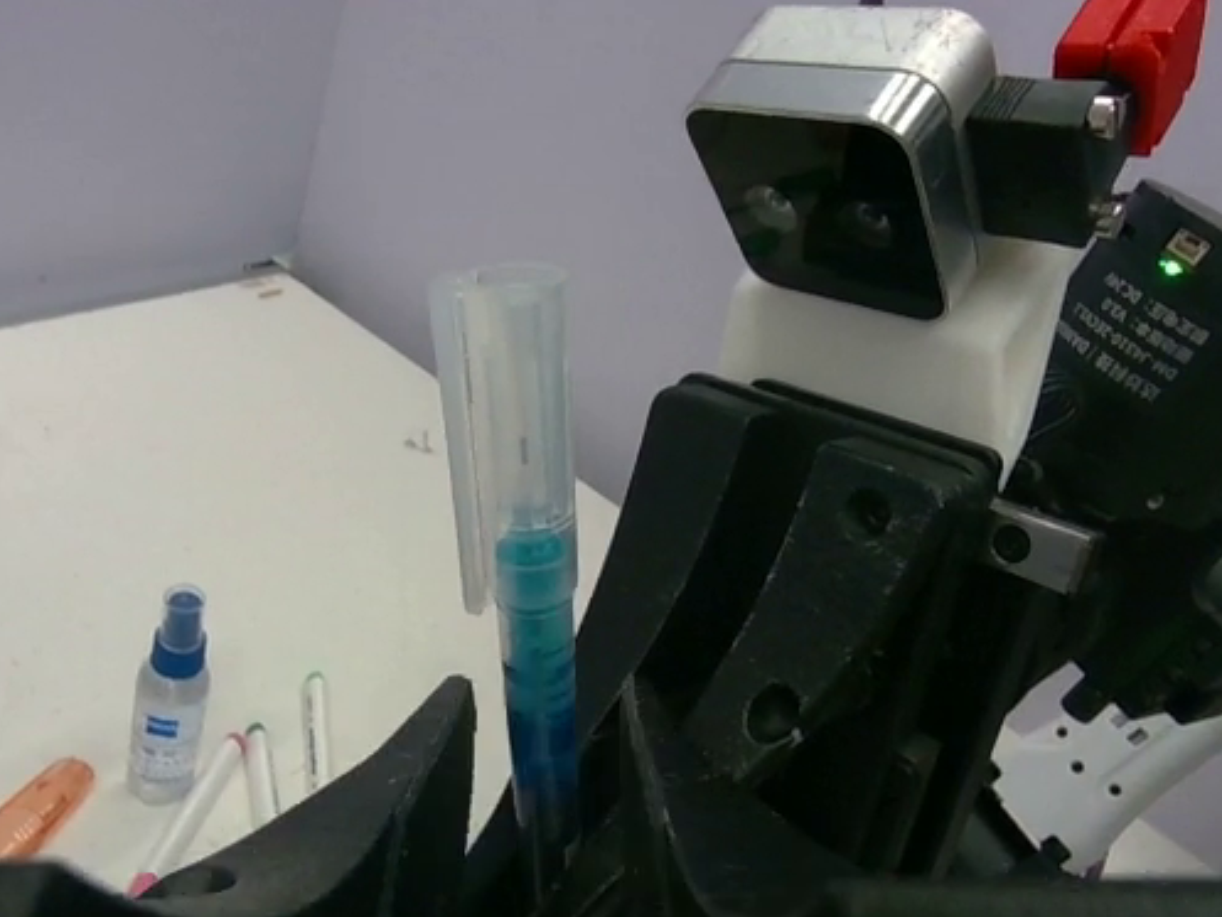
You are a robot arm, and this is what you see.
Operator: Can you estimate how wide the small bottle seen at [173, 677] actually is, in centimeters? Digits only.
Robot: 3.0
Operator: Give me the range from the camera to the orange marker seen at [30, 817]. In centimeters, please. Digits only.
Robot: 43.4
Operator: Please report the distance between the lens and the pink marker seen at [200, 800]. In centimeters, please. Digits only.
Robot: 47.9
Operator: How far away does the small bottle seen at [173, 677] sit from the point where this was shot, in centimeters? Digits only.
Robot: 42.4
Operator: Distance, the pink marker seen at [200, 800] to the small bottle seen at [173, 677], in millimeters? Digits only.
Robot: 87
